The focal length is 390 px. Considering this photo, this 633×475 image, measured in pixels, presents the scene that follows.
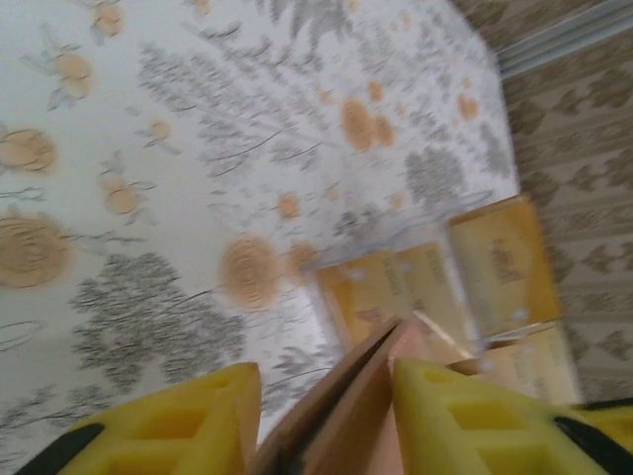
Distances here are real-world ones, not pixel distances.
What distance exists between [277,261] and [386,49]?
276 mm

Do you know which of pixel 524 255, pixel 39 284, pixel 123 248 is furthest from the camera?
pixel 524 255

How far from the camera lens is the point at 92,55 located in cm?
17.3

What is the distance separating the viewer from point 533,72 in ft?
2.399

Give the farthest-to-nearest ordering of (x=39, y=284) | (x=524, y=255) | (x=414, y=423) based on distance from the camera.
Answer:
(x=524, y=255) → (x=39, y=284) → (x=414, y=423)

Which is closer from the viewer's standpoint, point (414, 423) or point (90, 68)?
point (414, 423)

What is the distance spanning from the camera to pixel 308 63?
291mm

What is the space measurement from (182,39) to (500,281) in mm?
249

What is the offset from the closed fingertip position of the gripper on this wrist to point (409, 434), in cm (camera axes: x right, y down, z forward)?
(1.7, 0.6, -1.6)

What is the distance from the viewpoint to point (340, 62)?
1.069 ft

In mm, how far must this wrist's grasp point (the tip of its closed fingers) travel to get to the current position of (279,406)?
142

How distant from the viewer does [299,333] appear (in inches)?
9.44

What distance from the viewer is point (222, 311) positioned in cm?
20.2

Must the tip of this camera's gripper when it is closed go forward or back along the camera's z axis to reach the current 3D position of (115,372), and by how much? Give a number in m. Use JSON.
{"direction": "forward", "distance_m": 0.066}

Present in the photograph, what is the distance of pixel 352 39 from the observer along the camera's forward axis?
0.347 meters

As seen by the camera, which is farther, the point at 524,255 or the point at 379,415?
the point at 524,255

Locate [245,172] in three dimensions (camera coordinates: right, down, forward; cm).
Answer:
(-4.4, -3.9, 22.9)

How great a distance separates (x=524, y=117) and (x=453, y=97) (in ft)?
1.020

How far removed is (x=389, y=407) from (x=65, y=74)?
0.599 feet

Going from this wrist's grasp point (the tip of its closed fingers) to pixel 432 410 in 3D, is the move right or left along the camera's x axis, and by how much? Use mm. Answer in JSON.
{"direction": "right", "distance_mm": 18}

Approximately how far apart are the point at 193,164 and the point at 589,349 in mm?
721

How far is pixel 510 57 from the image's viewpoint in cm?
72.8

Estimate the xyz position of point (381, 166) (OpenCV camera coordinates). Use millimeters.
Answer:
(55, -64, 347)

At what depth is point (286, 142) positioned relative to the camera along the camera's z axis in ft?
0.850

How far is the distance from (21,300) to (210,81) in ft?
0.479

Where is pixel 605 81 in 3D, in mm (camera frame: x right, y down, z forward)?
(489, -267, 652)

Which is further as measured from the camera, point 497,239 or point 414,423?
point 497,239
